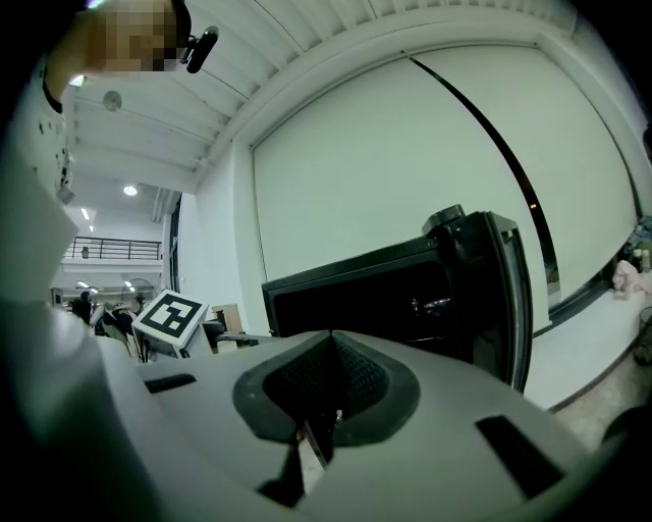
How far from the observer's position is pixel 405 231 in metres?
0.705

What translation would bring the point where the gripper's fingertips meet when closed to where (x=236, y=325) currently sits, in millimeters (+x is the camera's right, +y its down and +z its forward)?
(-692, 469, 911)

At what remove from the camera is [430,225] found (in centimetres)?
15.3

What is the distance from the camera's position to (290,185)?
1098mm

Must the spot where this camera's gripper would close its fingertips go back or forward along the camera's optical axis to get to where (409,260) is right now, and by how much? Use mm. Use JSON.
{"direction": "forward", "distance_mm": 82}

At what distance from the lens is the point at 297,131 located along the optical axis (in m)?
1.106

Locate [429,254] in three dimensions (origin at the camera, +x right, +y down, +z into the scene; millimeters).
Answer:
(128, -4, 175)

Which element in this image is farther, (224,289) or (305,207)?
(224,289)

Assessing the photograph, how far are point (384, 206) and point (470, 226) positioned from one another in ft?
2.319

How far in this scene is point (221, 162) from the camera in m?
1.446

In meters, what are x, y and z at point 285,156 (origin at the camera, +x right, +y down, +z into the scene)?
(-0.365, -0.860, 1.152)

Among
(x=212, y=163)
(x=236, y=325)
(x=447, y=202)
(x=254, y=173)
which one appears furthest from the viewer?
(x=212, y=163)

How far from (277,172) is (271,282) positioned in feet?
3.965

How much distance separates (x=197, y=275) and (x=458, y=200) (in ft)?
8.290

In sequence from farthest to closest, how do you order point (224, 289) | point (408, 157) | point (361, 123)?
point (224, 289) > point (361, 123) > point (408, 157)

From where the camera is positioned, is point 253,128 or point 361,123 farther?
point 253,128

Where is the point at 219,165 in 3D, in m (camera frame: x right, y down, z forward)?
(-1.311, -1.103, 1.463)

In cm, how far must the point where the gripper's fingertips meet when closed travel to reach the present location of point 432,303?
18.8

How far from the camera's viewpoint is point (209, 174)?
5.317 ft

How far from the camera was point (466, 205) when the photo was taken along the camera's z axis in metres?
0.556

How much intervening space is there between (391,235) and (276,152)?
1.268m

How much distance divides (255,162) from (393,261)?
1.789 metres

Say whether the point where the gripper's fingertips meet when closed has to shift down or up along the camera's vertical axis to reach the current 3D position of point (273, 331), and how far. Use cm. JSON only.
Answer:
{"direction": "down", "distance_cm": 11.3}

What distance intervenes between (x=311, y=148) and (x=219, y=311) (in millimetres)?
1450

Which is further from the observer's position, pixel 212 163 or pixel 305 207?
pixel 212 163

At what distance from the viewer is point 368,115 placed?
2.602 ft

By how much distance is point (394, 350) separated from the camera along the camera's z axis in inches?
2.95
